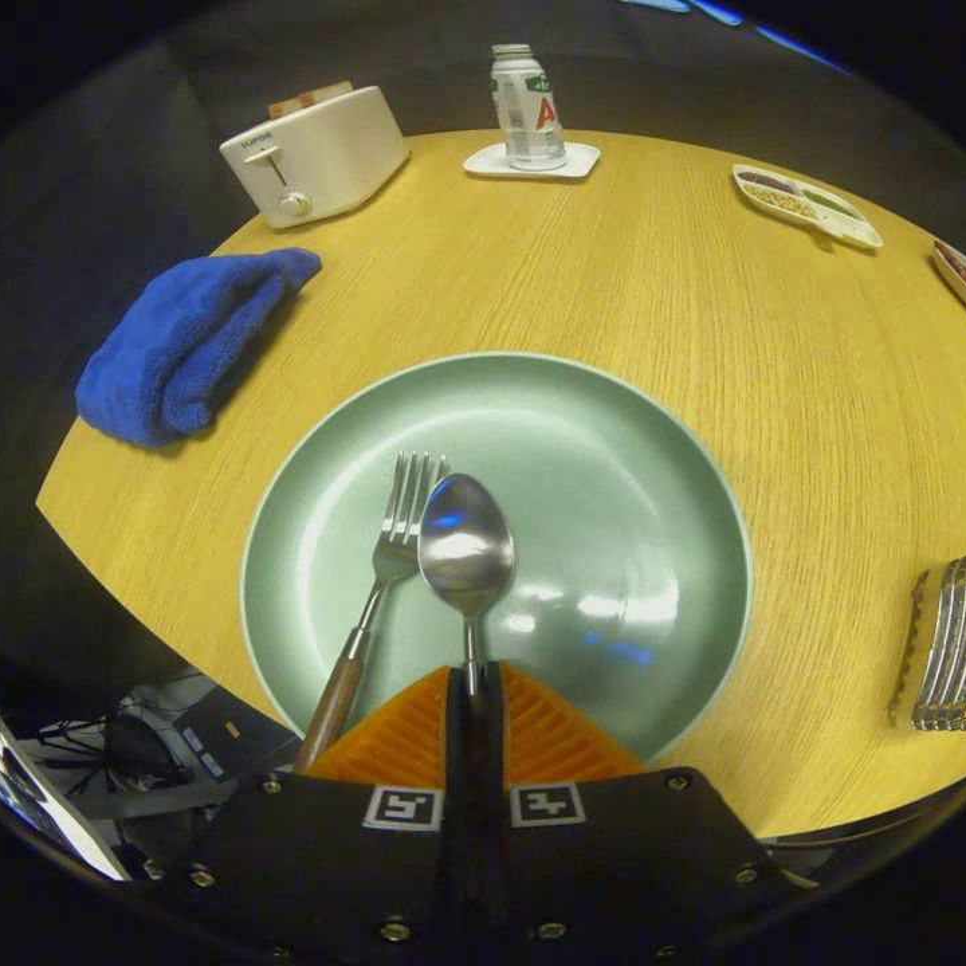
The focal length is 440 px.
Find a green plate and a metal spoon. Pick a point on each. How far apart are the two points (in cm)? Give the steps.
Green plate: pixel (619, 615), depth ≈ 16.6 cm
Metal spoon: pixel (463, 527), depth ≈ 18.1 cm
Offset across the image ≈ 7.5 cm
Depth offset = 18.1 - 16.6 = 1.5 cm
Distance = √(offset across the image² + depth offset²) = √(7.5² + 1.5²) = 7.6 cm
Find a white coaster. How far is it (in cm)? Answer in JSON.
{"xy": [494, 169], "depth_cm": 35.3}
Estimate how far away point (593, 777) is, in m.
0.076
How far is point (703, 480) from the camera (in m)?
0.160
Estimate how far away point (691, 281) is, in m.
0.250
